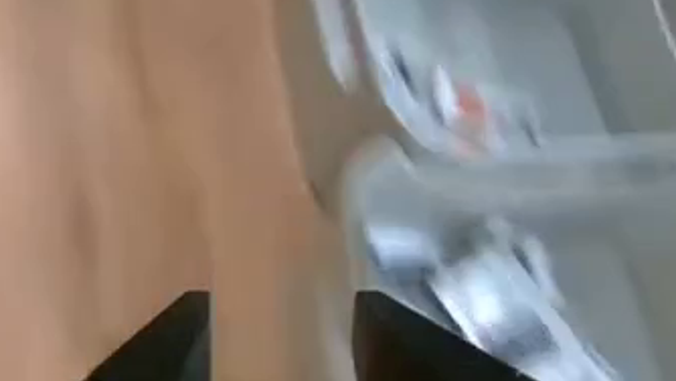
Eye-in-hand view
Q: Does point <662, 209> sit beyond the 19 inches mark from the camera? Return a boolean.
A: False
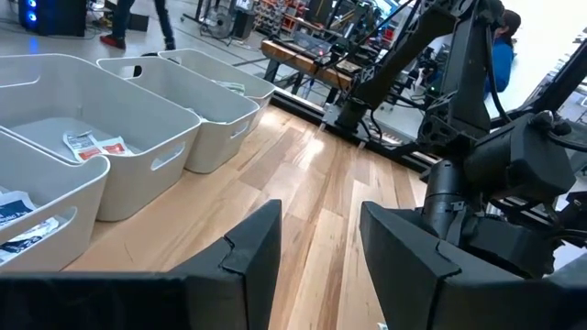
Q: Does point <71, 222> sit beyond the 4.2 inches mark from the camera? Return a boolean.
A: True
